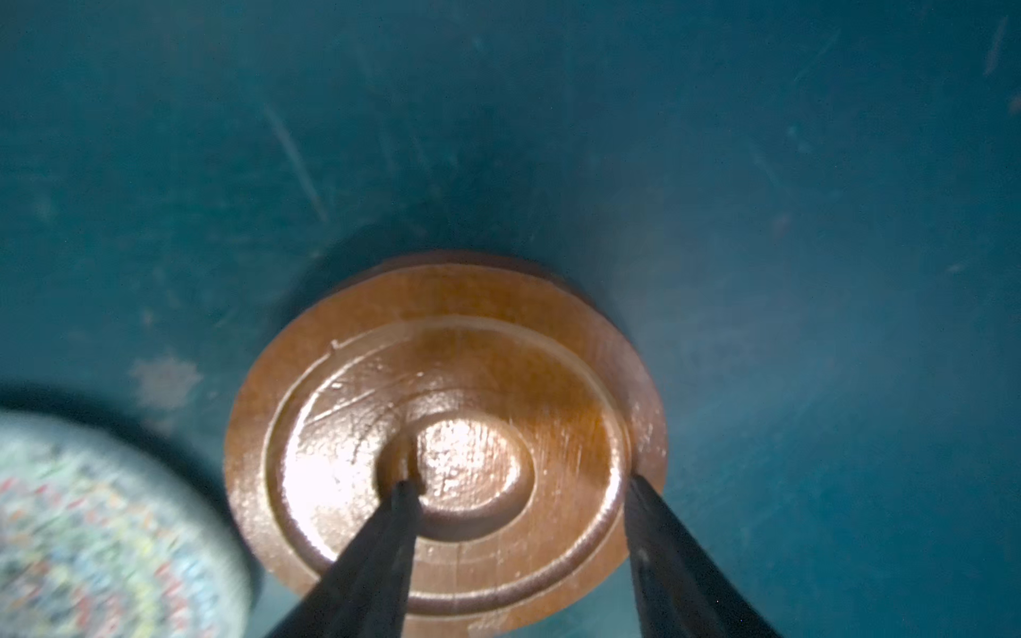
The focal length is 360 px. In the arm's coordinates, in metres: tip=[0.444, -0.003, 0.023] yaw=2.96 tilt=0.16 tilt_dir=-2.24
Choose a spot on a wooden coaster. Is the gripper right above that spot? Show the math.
Wooden coaster: at (452, 375)
Going straight down, the gripper lands at: (507, 499)
Offset right in the picture ≈ -0.013 m
Offset up in the picture ≈ 0.035 m
Picture right, in the arm's axes = (cos(yaw), sin(yaw)) = (cos(2.96), sin(2.96)) = (-0.984, 0.181)
Picture up, in the arm's axes = (-sin(yaw), cos(yaw)) = (-0.181, -0.984)
Move = offset right × picture right + offset up × picture up = -0.013 × (-0.984, 0.181) + 0.035 × (-0.181, -0.984) = (0.006, -0.037) m
Goal = tip + move = (0.444, -0.003) + (0.006, -0.037) = (0.450, -0.040) m
Distance to move = √(0.006² + (-0.037)²) = 0.037 m
Lined up (within 0.02 m)? 0.037 ≥ 0.02, so no
